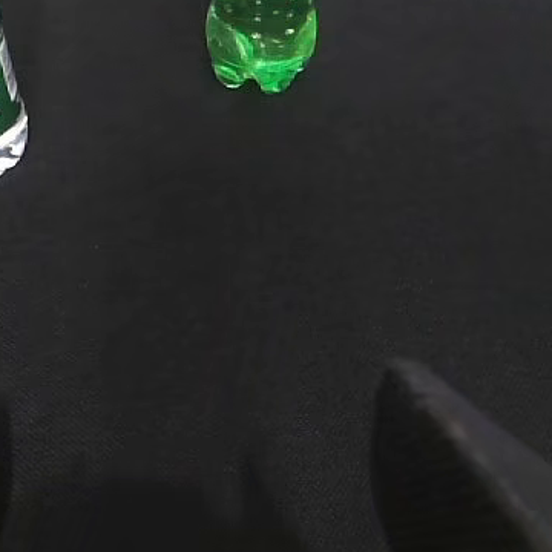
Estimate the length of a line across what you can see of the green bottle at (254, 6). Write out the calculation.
Real size ~ 5.4 cm
Edge pixels: (209, 6), (316, 7)
Size in the image = sqrt((316 - 209)**2 + (7 - 6)**2) = 107 px
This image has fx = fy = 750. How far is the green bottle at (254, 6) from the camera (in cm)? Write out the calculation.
Distance from the camera = focal length * real size / size in the image = 750 * 5.4 / 107 = 37.9 cm
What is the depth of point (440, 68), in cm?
40.5
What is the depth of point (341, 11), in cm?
43.7
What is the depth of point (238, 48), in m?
0.383
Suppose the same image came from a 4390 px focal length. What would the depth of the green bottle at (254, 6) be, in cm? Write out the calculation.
Distance from the camera = focal length * real size / size in the image = 4390 * 5.4 / 107 = 221.6 cm
